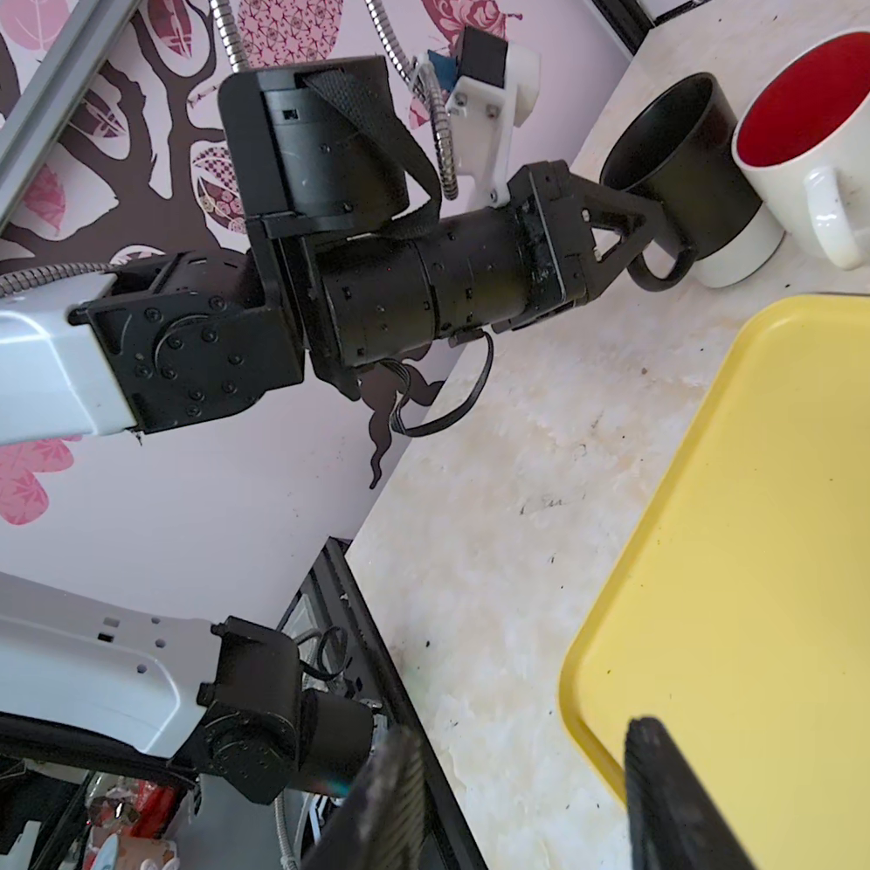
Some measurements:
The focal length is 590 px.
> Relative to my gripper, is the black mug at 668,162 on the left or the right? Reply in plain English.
To bring the tool in line with the black mug at 668,162, nudge it right.
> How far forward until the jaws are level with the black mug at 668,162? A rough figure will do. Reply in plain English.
Along the tool axis, the black mug at 668,162 sits beyond the tool tip by 302 mm.
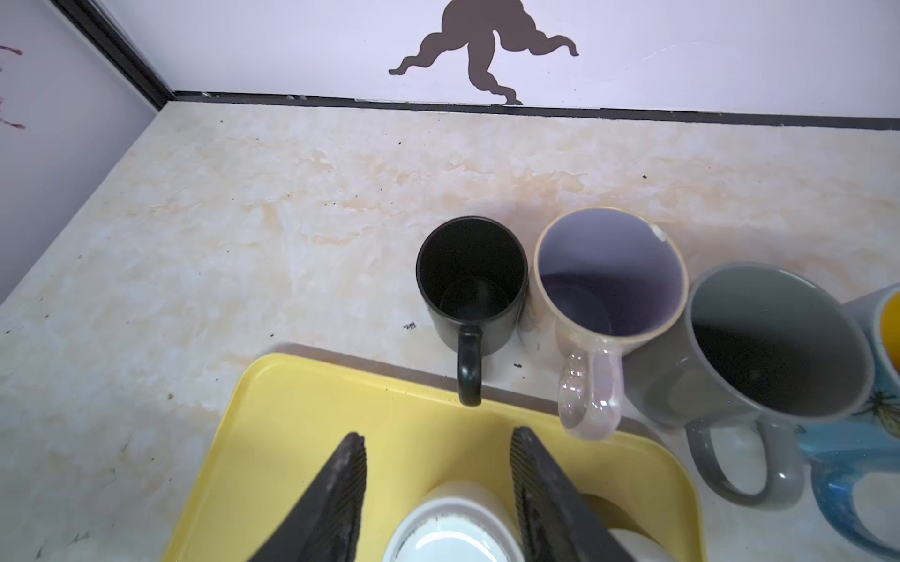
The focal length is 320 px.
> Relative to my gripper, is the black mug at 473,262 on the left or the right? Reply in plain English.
To bring the tool in line with the black mug at 473,262, nudge it right.
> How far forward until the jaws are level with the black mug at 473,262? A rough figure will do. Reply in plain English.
Along the tool axis, the black mug at 473,262 sits beyond the tool tip by 193 mm.
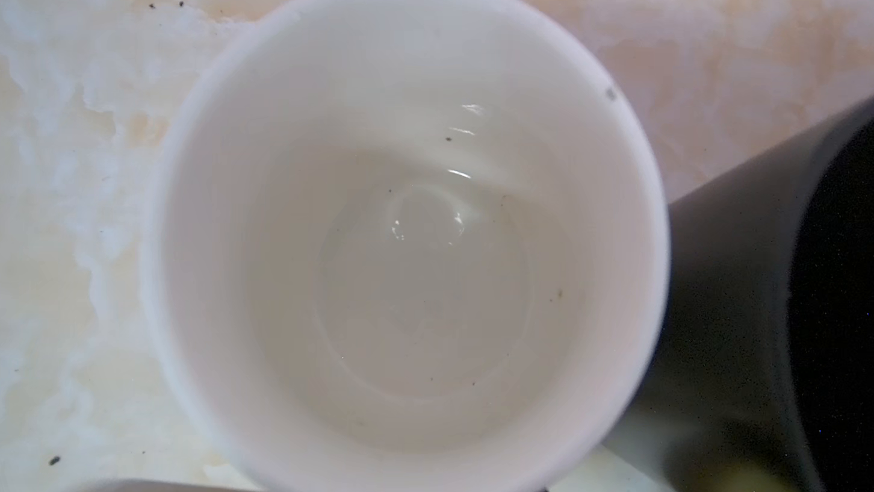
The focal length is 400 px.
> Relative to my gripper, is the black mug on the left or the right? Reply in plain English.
To bring the tool in line with the black mug, nudge it right.
